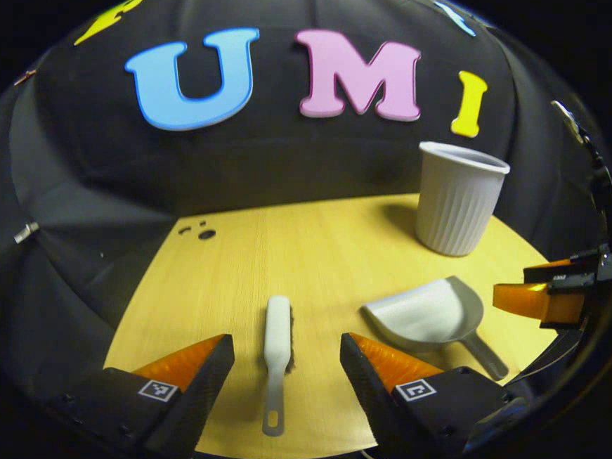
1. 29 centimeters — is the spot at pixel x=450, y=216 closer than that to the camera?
No.
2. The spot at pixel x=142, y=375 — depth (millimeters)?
Around 65 millimeters.
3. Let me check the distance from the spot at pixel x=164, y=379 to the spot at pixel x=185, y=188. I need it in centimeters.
Around 65.7 centimeters.
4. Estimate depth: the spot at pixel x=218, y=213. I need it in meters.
Around 0.717 meters.
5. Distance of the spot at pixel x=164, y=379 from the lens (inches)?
Around 2.6 inches.
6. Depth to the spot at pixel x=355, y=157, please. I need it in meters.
Around 0.650 meters.
